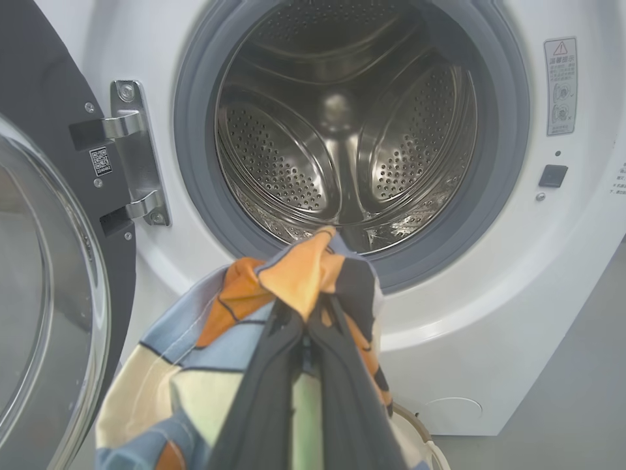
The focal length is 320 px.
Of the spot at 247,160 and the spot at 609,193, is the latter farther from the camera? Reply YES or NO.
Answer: NO
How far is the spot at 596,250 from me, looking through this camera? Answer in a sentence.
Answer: The spot at 596,250 appears at a camera distance of 0.331 meters.
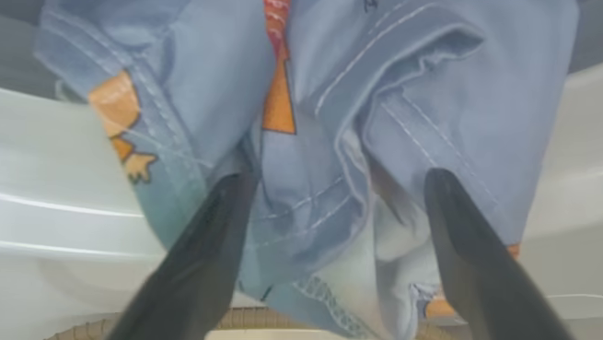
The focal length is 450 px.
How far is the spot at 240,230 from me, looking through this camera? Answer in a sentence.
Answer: The spot at 240,230 appears at a camera distance of 0.096 meters.
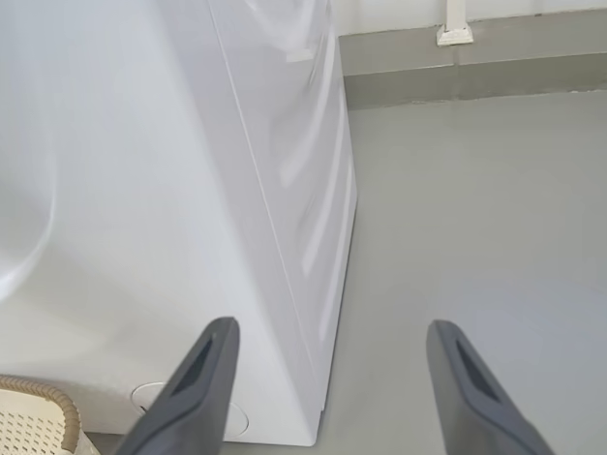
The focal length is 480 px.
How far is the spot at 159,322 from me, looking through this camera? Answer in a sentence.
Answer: The spot at 159,322 appears at a camera distance of 0.336 meters.
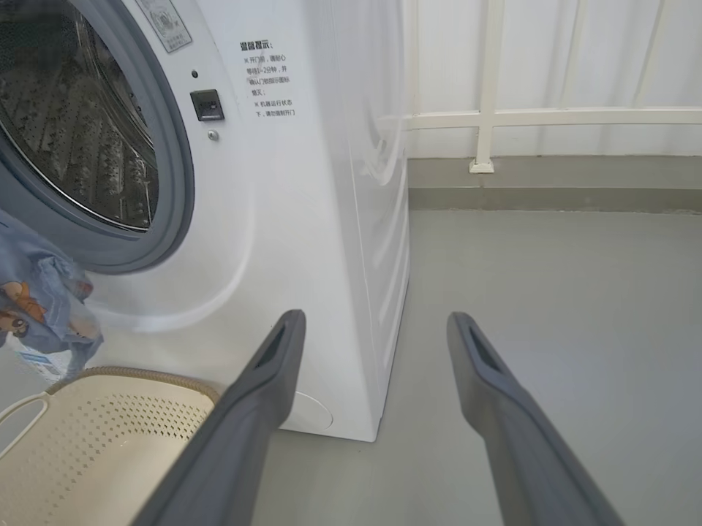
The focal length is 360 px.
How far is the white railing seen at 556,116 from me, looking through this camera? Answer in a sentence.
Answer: The white railing seen at 556,116 appears at a camera distance of 0.903 meters.
